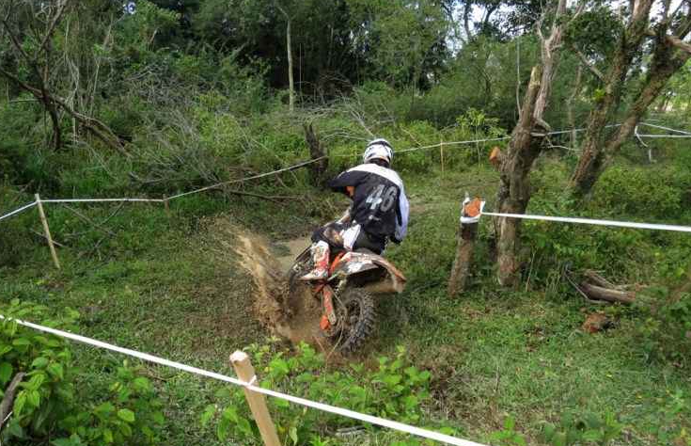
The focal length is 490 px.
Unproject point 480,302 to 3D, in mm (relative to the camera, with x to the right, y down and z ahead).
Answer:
(1195, 702, 4382)

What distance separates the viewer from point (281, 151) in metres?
9.01

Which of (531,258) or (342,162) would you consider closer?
(531,258)

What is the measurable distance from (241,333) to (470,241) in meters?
2.11

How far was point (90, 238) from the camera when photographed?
5.77 meters

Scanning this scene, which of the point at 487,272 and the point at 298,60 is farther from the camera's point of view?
the point at 298,60

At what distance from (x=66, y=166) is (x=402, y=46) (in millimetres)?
9498

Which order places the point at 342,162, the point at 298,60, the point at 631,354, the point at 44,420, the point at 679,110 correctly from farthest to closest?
1. the point at 298,60
2. the point at 679,110
3. the point at 342,162
4. the point at 631,354
5. the point at 44,420

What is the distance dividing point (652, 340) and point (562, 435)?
1837 millimetres

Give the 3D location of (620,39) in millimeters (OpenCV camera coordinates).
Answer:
(2650, -1765, 4823)

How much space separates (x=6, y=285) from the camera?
4567 millimetres

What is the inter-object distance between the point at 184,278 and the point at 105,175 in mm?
3436

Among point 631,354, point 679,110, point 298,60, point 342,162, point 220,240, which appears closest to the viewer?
point 631,354

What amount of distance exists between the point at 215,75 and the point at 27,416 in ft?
43.9

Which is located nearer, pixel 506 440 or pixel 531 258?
pixel 506 440

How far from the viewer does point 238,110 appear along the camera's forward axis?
36.0 ft

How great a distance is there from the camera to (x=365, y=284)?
3886 mm

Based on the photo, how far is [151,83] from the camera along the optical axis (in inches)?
435

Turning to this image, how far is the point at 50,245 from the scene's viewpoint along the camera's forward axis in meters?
5.06

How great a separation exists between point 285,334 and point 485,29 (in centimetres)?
2280

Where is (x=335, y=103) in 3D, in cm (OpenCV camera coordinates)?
(-27, -310, 1281)

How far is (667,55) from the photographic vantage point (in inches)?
178

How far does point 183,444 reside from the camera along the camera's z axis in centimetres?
263
